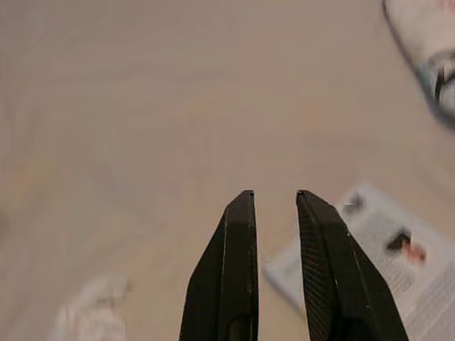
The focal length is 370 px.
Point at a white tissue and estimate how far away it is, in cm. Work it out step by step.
Pixel: (87, 324)
Opposite edges: (59, 312), (120, 317)
Span in the image = sqrt((120 - 59)^2 + (317 - 312)^2) = 61 px
True span: about 5.5 cm
Depth = focal length * true span / span in the image = 370 * 5.5 / 61 = 33.4 cm
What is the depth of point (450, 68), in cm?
49.3
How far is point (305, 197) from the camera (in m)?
0.101
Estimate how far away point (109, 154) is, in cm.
46.0
